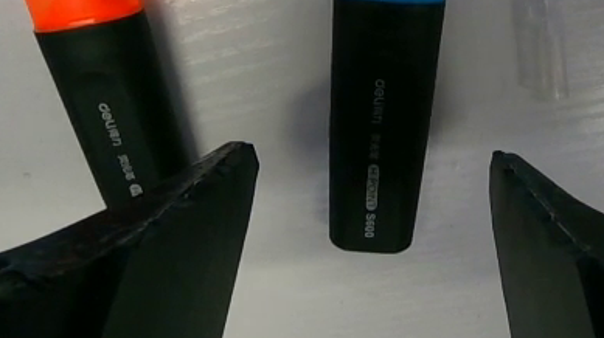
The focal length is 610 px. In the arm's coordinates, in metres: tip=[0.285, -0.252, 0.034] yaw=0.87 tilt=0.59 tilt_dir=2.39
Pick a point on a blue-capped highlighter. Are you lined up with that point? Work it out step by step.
Blue-capped highlighter: at (387, 6)
Going straight down, the gripper lands at: (368, 146)
Error right in the image ≈ 0.005 m
Error up in the image ≈ 0.037 m
Image right, in the arm's axes = (cos(yaw), sin(yaw)) = (cos(0.87), sin(0.87)) = (0.645, 0.764)
Image up, in the arm's axes = (-sin(yaw), cos(yaw)) = (-0.764, 0.645)
Move = error right × image right + error up × image up = 0.005 × (0.645, 0.764) + 0.037 × (-0.764, 0.645) = (-0.025, 0.028) m
Goal = tip + move = (0.285, -0.252) + (-0.025, 0.028) = (0.260, -0.224) m
Length of the move = √((-0.025)² + 0.028²) = 0.038 m
Lined up (within 0.02 m)? 0.038 ≥ 0.02, so no
